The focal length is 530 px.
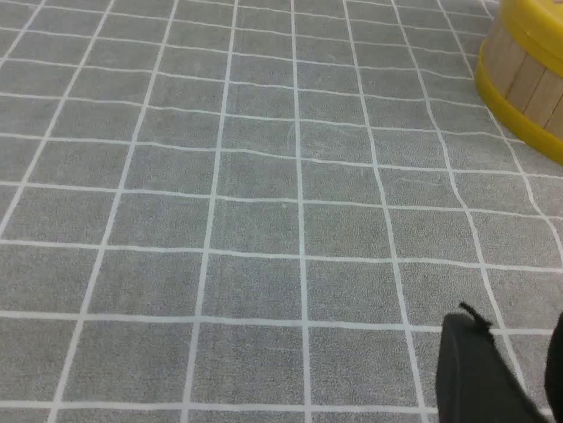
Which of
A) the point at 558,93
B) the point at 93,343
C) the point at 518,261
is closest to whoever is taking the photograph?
the point at 93,343

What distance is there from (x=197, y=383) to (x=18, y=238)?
111mm

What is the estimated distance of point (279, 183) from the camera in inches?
11.62

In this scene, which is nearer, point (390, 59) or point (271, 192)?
point (271, 192)

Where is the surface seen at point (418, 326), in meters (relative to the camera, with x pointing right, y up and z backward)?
(0.062, -0.052, -0.237)

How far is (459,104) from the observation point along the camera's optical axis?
37.9 centimetres

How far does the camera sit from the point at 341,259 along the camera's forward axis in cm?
26.1

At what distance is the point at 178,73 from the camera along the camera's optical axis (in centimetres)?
36.4

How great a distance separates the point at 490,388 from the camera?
0.281ft

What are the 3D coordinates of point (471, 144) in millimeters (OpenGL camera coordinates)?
(125, 44, -344)

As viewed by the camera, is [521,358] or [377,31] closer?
[521,358]

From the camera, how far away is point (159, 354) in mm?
215

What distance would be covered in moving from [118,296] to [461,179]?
0.673 ft

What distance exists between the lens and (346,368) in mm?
219

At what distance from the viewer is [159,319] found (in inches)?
8.91

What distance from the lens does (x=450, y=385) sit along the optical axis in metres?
0.101

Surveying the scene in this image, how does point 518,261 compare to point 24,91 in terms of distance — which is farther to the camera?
point 24,91

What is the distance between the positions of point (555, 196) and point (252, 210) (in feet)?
0.610

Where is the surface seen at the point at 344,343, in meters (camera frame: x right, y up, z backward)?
(0.027, -0.057, -0.227)

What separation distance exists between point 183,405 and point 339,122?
209 millimetres

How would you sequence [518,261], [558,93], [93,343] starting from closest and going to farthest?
[93,343]
[518,261]
[558,93]

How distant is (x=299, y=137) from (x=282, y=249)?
0.311 ft

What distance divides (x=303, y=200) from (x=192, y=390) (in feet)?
0.395
